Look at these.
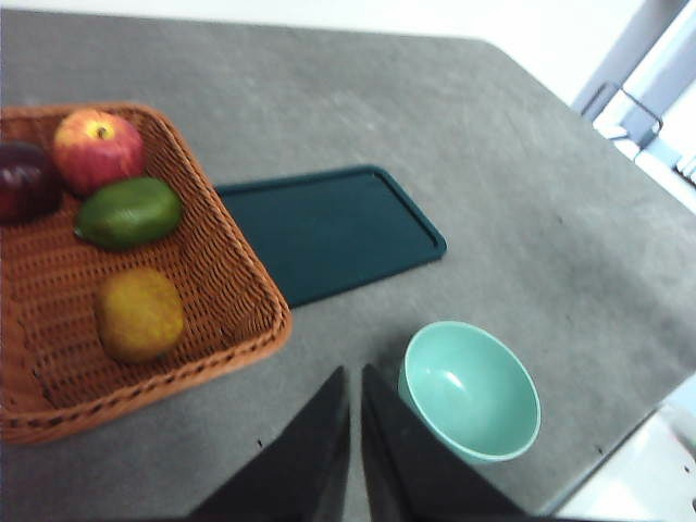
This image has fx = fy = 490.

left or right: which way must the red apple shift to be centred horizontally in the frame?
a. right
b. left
a
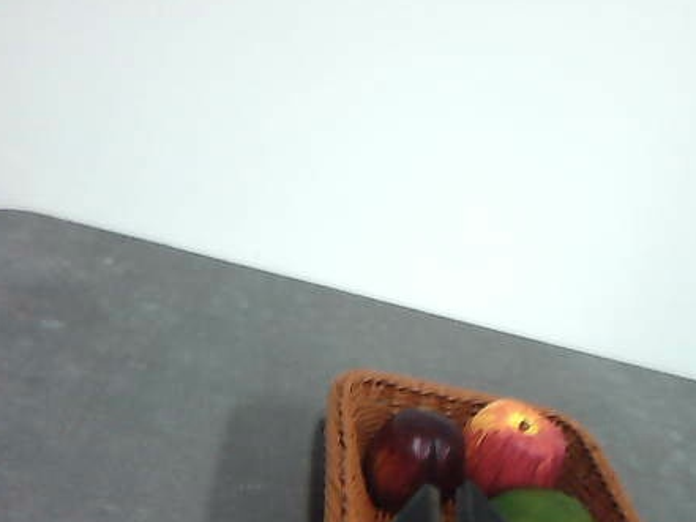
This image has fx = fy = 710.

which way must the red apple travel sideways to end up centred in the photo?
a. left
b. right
a
